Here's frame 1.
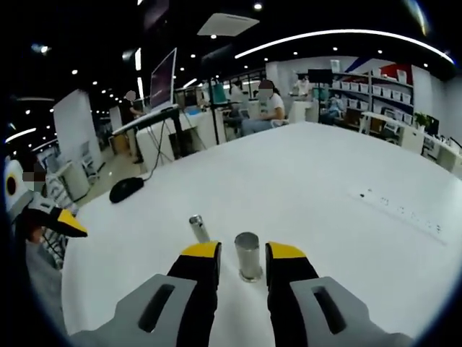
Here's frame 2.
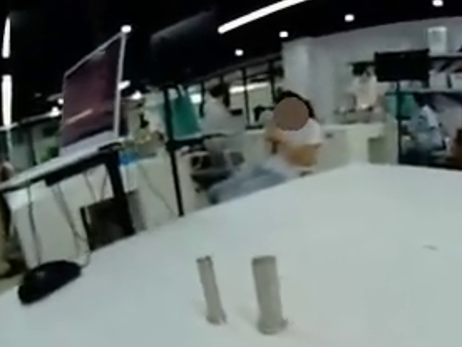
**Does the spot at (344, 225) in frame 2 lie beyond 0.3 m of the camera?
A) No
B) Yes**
B) Yes

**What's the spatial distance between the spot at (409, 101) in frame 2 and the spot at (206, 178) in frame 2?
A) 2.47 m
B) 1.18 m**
A) 2.47 m

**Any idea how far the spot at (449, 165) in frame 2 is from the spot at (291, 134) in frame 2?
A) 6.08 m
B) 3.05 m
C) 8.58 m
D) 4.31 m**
B) 3.05 m

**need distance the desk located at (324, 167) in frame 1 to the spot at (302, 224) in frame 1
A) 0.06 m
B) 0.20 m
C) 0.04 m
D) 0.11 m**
B) 0.20 m

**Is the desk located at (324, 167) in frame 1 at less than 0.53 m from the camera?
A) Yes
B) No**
A) Yes

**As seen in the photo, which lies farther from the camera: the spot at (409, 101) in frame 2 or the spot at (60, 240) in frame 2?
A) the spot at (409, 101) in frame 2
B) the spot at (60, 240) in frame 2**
A) the spot at (409, 101) in frame 2

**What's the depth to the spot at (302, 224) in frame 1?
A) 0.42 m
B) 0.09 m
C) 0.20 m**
C) 0.20 m

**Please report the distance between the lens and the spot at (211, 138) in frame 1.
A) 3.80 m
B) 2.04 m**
B) 2.04 m

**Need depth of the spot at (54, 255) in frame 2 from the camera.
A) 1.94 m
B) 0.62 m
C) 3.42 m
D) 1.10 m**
A) 1.94 m

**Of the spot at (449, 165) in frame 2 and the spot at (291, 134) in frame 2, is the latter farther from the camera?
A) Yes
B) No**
B) No

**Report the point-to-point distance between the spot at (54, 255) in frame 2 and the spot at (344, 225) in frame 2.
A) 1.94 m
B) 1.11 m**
A) 1.94 m

